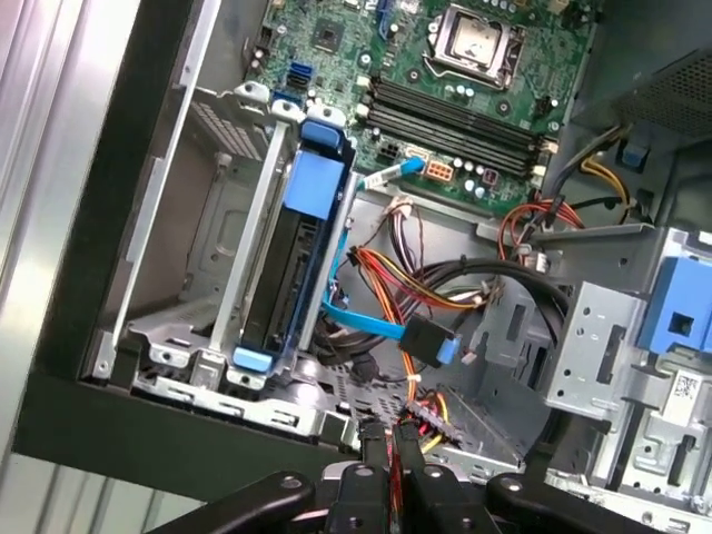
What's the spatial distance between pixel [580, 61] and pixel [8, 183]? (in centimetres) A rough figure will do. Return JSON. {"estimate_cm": 46}
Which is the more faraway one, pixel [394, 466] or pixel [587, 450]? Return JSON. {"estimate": "pixel [587, 450]"}
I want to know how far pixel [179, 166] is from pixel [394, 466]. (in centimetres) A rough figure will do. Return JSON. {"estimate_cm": 21}
